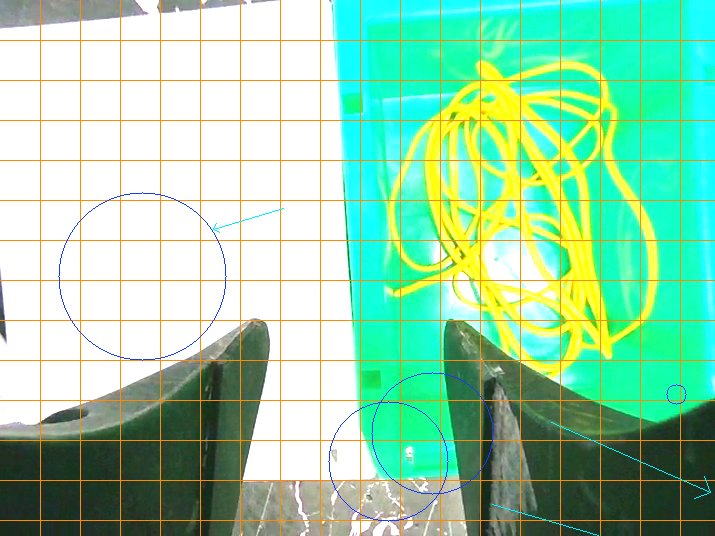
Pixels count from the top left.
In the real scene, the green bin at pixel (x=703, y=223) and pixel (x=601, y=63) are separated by 0.081 m, point to point.
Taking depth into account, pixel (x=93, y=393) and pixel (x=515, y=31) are 0.209 m apart.
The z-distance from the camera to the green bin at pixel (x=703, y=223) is 0.145 m.
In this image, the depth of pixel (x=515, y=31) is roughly 0.164 m.
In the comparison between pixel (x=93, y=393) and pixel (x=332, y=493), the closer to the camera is pixel (x=93, y=393).
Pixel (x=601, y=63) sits 0.188 m from the camera.
